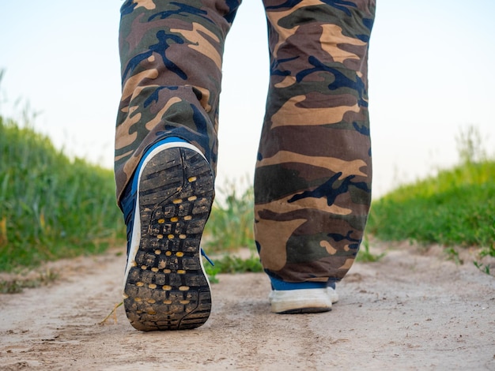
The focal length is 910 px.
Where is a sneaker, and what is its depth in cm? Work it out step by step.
Location: (168, 239)
Edge pixels: (163, 329), (174, 138)
Size in pixels = √((174 - 163)² + (329 - 138)²) = 191 px
Physical size ≈ 25.0 cm
Distance = focal length · physical size / size in pixels = 910 · 25.0 / 191 = 119.1 cm
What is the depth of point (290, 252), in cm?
143.6
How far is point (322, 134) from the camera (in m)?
1.415
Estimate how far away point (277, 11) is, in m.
1.421
